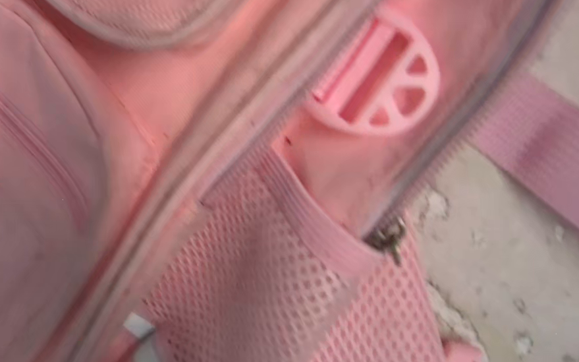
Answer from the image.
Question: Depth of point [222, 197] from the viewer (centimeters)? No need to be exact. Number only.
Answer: 13

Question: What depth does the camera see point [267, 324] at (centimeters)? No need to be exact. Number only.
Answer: 13

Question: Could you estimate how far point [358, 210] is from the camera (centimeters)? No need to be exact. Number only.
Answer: 13

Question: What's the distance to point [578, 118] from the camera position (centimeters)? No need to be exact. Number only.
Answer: 17

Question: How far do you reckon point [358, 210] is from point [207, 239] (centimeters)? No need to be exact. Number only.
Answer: 4

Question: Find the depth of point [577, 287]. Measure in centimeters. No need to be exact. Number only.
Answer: 18

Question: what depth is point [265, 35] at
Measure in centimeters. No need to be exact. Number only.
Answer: 12

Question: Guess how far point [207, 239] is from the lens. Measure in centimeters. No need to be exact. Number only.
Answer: 13

